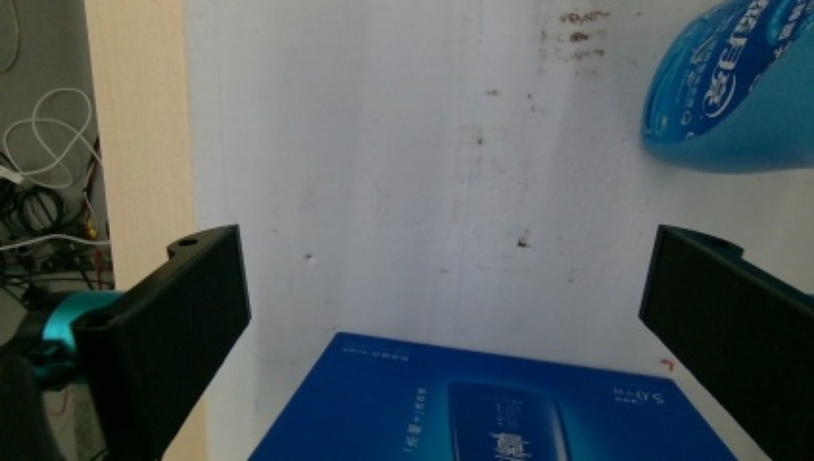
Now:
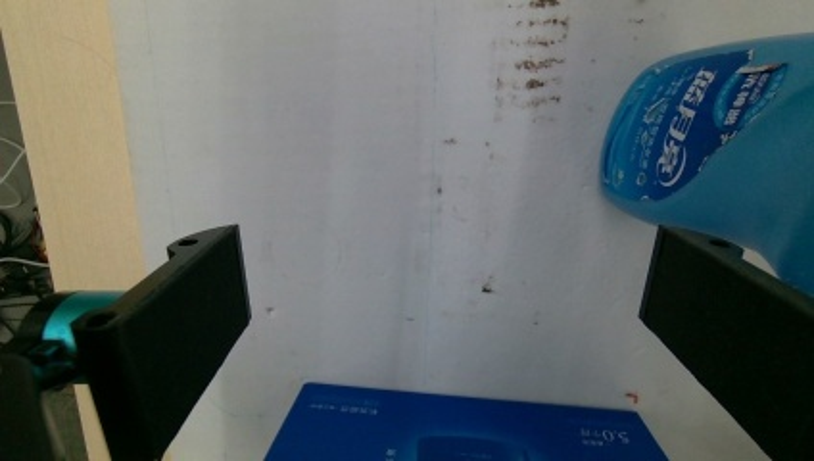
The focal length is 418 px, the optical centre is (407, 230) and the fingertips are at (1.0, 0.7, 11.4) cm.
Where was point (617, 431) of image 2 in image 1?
[651, 392]
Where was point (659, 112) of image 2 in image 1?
[707, 50]
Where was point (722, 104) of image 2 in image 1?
[776, 23]
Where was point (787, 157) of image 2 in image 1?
out of view
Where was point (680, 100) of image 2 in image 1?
[730, 33]
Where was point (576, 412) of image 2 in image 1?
[609, 374]
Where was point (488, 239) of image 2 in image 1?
[526, 191]
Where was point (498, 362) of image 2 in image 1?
[530, 319]
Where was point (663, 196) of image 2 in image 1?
[710, 127]
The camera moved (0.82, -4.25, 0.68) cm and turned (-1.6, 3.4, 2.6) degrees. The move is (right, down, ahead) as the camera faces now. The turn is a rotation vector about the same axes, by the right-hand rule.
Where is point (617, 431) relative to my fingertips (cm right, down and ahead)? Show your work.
In image 1: (651, 392)
Lens distortion: small
With the camera's turn undone = (651, 392) rotated by (1.6, -3.4, -2.6) degrees = (623, 364)
Shift in y = 364 − 431 = -67 px
Pixels from centre = 364 − 230 = 134 px
Depth = (focal length × move down − pixels from centre × move ahead) ÷ shift = (418 × (-4.25) − 134 × 0.68) ÷ (-67) = (-1776.5 − 91.12) ÷ (-67) = -1867.62 ÷ (-67) = 27.9 cm
Right of the camera ≈ 14.2 cm
Down from the camera ≈ 13.5 cm
Offset = (right, down, depth) − fingertips = (14.2, 13.5, 27.9) − (1.0, 0.7, 11.4) = (13.2, 12.8, 16.5) cm
Between the fingers? no
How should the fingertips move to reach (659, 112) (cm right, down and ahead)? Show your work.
In image 1: (707, 50)
Lens distortion: small
With the camera's turn undone = (707, 50) rotated by (1.6, -3.4, -2.6) degrees = (666, 31)
Shift in y = 31 − 112 = -81 px
Pixels from centre = 31 − 230 = -199 px
Depth = (focal length × move down − pixels from centre × move ahead) ÷ shift = (418 × (-4.25) − (-199) × 0.68) ÷ (-81) = (-1776.5 − (-135.32)) ÷ (-81) = -1641.18 ÷ (-81) = 20.3 cm
Right of the camera ≈ 12.4 cm
Down from the camera ≈ -5.8 cm
Offset = (right, down, depth) − fingertips = (12.4, -5.8, 20.3) − (1.0, 0.7, 11.4) = (11.4, -6.5, 8.9) cm
Between the fingers? no
